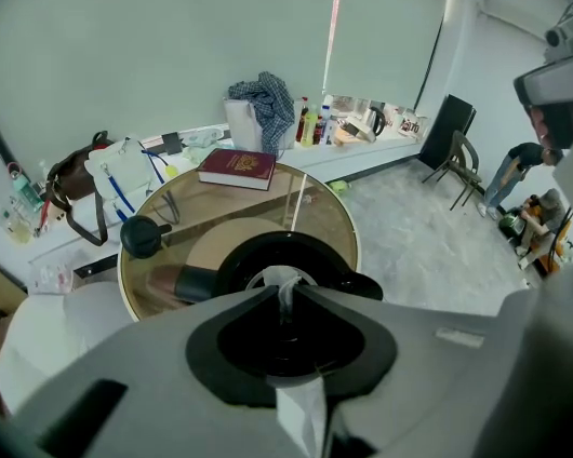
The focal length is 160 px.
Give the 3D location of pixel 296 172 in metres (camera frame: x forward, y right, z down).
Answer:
(0.571, 0.039, -0.207)

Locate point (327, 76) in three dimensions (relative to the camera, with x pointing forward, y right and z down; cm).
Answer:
(69.0, 24.7, -87.0)

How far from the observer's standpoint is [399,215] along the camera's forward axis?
3.973 ft

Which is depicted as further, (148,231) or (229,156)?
(229,156)

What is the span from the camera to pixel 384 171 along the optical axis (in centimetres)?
162.5

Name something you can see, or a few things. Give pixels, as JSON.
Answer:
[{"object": "teapot", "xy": [247, 260]}, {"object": "white tea bag", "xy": [280, 282]}]

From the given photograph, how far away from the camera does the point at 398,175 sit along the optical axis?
5.272 feet

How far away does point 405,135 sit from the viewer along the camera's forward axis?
1.381 meters

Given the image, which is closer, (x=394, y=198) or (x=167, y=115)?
(x=167, y=115)

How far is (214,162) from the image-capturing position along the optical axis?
46.7 cm

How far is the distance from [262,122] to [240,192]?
375 mm

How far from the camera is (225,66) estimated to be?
1.494 feet

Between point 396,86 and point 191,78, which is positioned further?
point 396,86

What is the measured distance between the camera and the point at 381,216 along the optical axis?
1178mm

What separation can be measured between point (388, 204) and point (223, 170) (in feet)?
4.430

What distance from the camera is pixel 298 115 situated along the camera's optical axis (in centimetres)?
68.4

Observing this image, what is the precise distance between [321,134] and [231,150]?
55.8 cm

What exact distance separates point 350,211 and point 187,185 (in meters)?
1.069
